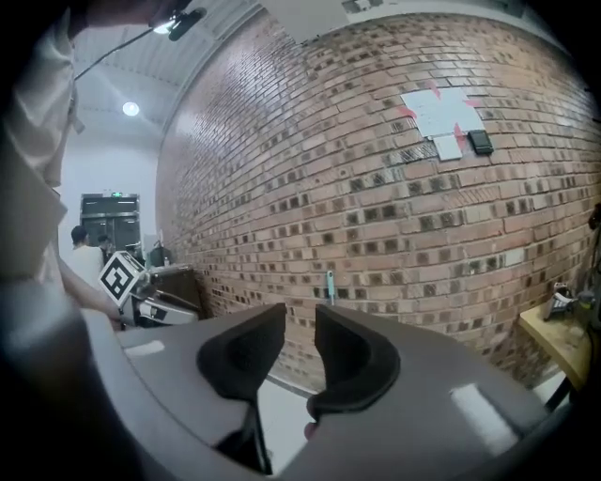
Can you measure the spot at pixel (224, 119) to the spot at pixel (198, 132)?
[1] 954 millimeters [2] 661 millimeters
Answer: 2
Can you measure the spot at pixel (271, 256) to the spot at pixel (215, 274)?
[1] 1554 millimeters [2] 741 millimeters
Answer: 2
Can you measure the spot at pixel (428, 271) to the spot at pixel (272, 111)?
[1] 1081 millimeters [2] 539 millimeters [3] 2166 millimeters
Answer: 1
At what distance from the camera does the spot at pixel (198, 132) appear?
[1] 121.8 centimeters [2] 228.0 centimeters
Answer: 1
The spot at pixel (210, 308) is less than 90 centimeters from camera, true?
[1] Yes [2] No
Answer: 2
